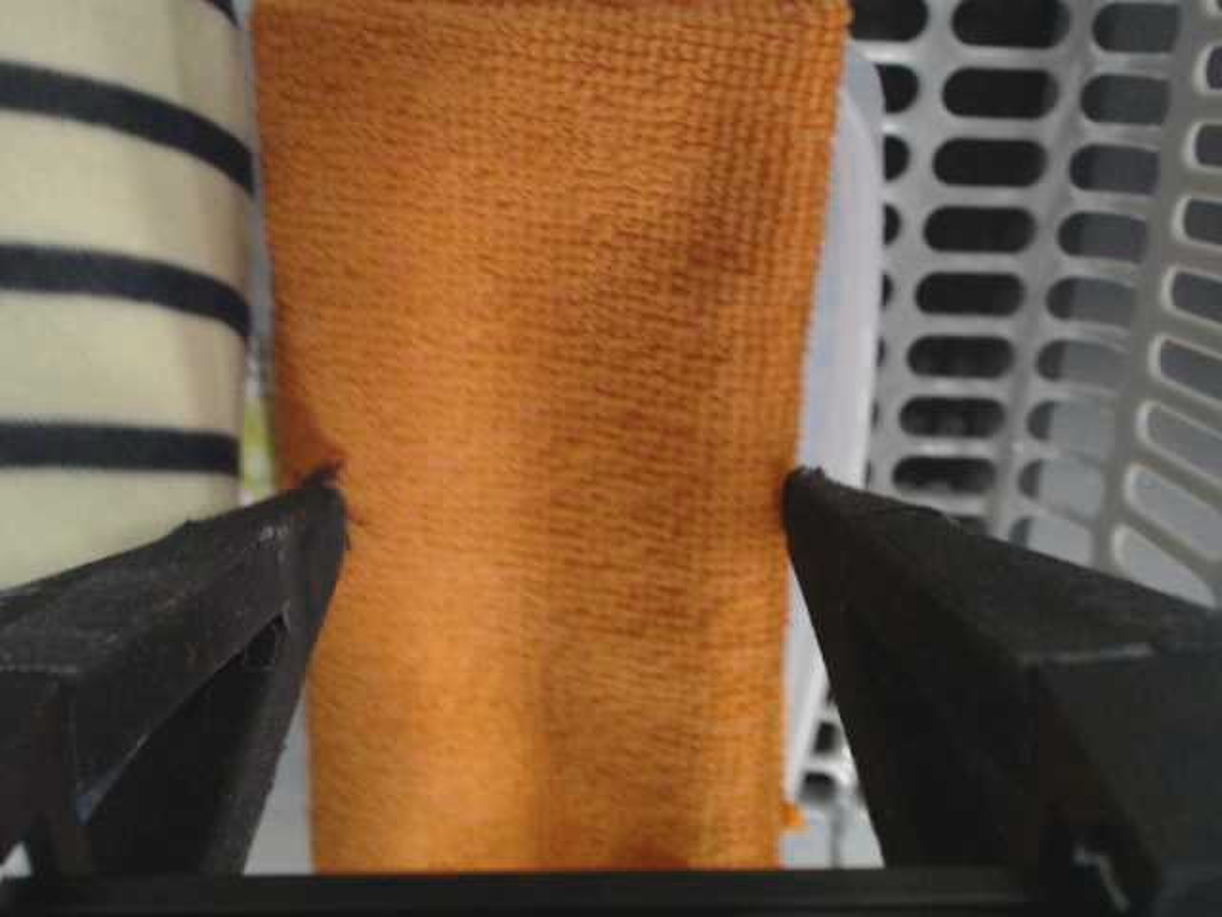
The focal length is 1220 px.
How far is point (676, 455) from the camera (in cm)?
14.7
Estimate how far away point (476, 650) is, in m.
0.157
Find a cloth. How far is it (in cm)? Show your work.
Position in the image: (552, 323)
Edges: (279, 436), (797, 436)
Size in pixels = 797 - 279 = 518 px
Actual size ≈ 6.5 cm
Distance = focal length * actual size / size in pixels = 1220 * 6.5 / 518 = 15.3 cm
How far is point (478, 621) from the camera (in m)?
0.155
